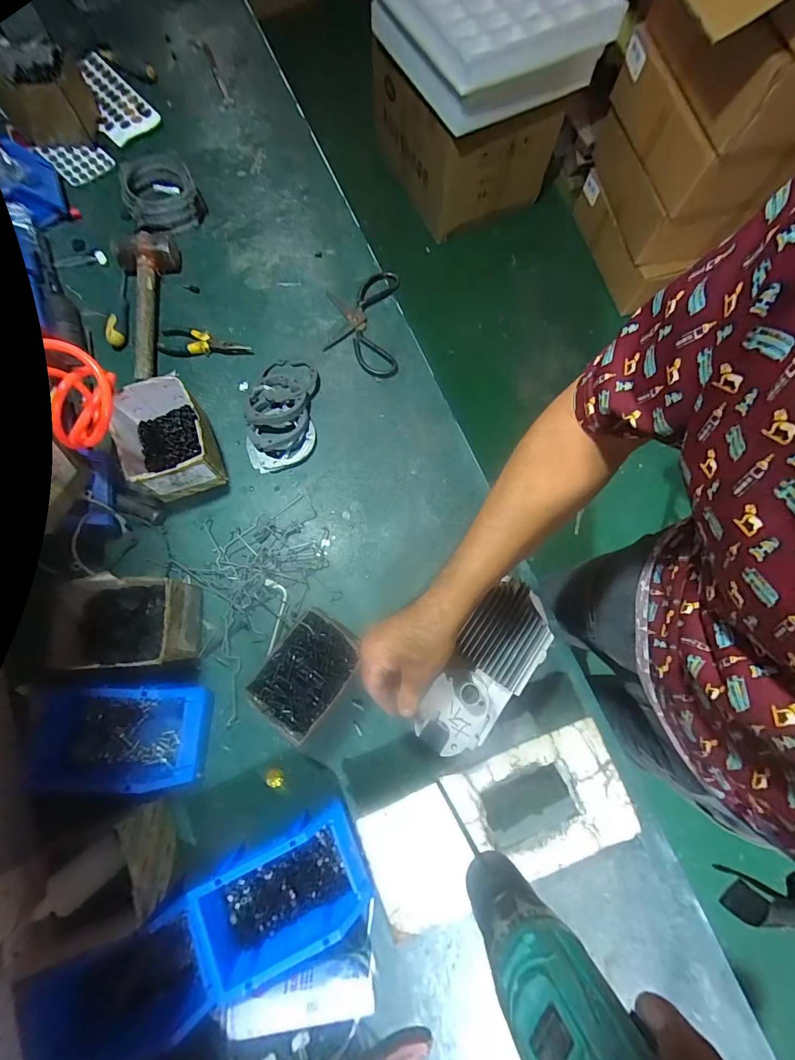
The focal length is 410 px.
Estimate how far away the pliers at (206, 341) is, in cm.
71.1
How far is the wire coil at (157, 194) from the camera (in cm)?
74.4
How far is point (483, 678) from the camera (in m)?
0.471
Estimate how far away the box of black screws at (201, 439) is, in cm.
62.8
